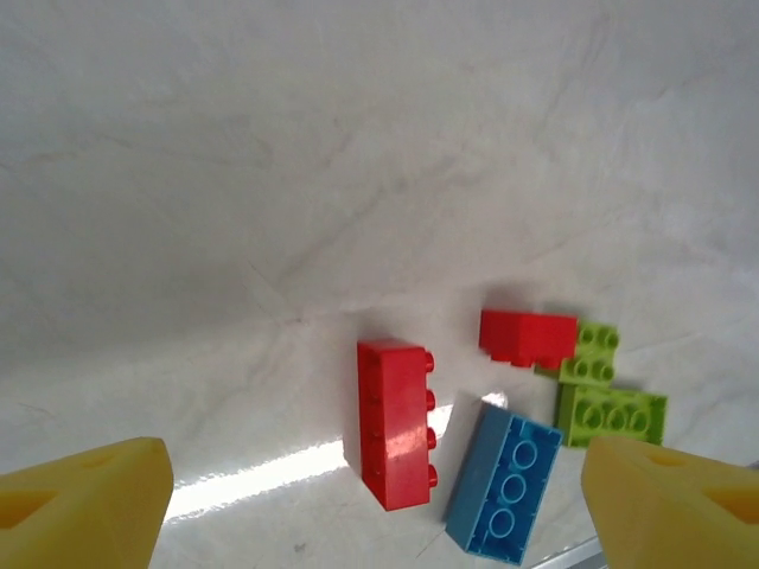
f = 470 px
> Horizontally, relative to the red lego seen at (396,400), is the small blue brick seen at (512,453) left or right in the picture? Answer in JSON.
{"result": "right"}
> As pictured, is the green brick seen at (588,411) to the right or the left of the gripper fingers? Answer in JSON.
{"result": "right"}
